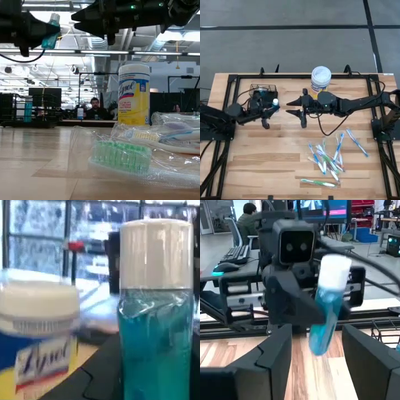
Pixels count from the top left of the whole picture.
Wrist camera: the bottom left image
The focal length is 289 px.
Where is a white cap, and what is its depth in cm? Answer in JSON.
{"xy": [156, 256], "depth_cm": 8.3}
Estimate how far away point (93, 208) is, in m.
4.822
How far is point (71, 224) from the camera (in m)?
5.010
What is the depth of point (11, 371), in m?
0.342
